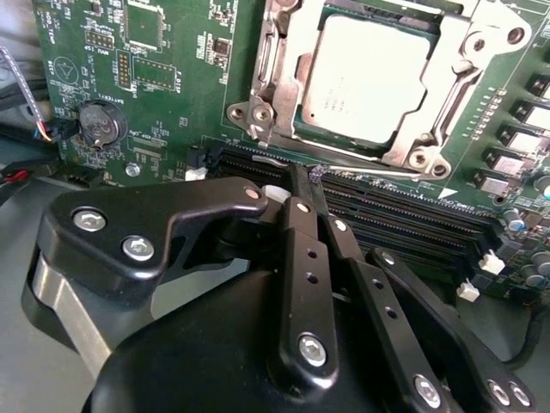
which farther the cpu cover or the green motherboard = The green motherboard.
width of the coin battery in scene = 2.3 cm.
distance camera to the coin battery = 16.4 cm.
